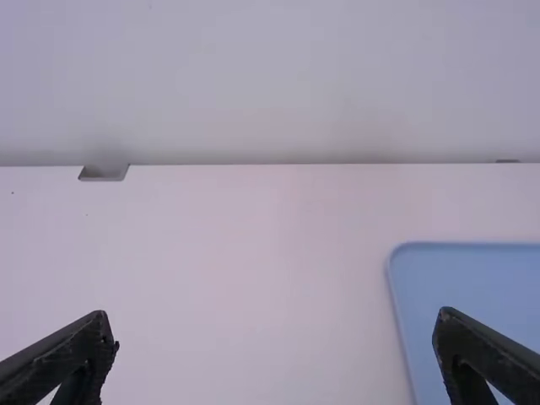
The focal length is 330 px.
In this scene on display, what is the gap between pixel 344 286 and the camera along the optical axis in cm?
34.4

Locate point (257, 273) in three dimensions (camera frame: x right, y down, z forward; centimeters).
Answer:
(-1.4, 7.2, 35.5)

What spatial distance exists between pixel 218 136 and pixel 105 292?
9.67 inches

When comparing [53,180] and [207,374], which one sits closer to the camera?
[207,374]

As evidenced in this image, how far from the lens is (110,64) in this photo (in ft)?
1.28

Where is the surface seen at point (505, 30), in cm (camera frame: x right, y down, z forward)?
(25.6, -19.2, 35.8)

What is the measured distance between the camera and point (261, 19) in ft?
1.16

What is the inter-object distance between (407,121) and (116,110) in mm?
390

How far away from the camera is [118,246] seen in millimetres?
380

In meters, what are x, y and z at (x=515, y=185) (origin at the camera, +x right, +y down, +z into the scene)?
(0.327, -0.028, 0.437)

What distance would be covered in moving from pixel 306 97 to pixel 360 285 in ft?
0.78

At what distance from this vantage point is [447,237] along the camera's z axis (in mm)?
382

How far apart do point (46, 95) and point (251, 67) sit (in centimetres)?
26.8

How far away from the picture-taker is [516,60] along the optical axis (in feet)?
1.25

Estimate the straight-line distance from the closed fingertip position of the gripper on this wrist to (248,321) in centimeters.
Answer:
23.9

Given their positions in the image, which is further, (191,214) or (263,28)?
(191,214)

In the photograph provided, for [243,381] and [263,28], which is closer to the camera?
[243,381]

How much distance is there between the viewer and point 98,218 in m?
0.41

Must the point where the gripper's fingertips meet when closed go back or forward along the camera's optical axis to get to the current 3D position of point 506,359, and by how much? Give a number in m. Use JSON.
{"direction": "back", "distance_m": 0.029}

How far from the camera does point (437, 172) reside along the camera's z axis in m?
0.45

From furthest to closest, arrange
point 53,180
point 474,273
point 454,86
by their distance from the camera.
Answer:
point 53,180
point 454,86
point 474,273

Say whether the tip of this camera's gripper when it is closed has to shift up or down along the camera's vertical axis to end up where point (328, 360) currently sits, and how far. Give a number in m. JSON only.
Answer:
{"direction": "down", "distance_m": 0.104}

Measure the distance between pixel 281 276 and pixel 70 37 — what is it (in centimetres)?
35.6

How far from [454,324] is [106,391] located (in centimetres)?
30.2

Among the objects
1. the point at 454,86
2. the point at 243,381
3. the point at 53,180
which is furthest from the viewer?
the point at 53,180

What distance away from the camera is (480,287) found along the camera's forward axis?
33.8 centimetres

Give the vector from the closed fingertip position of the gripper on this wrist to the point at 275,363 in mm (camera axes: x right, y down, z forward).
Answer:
(3, 105, 200)
